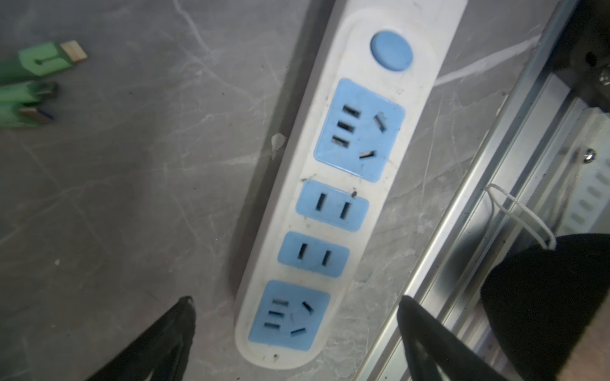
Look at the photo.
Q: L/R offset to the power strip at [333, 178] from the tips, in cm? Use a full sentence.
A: To line the gripper up with the power strip at [333, 178], it needs to move 1.8 centimetres right.
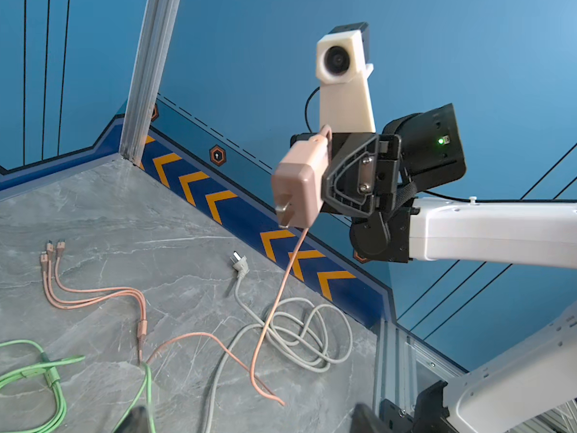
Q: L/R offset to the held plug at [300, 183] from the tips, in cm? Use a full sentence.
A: To line the gripper up with the held plug at [300, 183], it needs to move 3.3 centimetres right.
